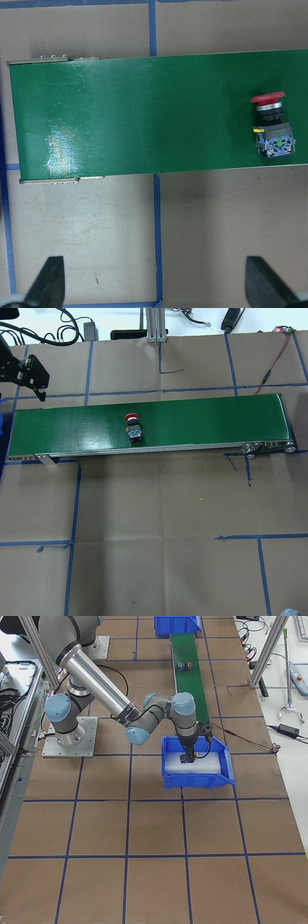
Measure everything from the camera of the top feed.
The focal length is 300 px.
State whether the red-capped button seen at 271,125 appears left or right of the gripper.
right
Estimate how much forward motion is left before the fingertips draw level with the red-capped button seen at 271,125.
219mm
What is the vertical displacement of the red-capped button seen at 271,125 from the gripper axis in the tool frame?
72mm up
